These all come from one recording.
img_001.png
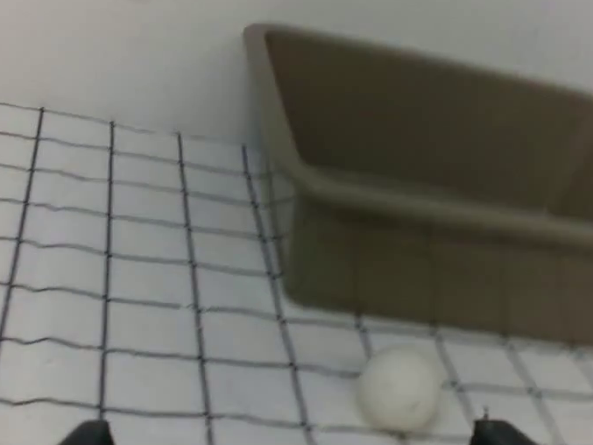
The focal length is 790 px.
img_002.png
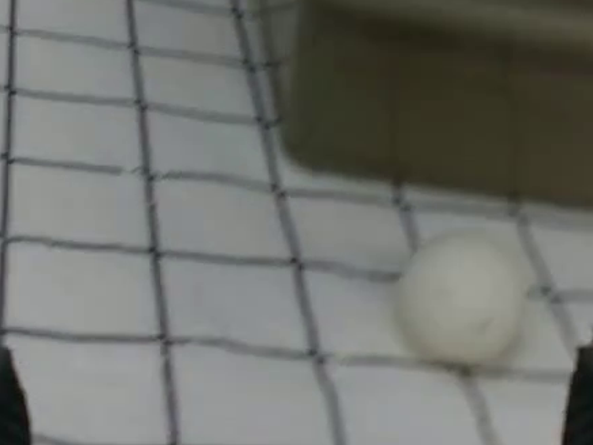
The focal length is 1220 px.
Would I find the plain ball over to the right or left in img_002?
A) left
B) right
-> B) right
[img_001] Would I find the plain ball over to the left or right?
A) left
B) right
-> B) right
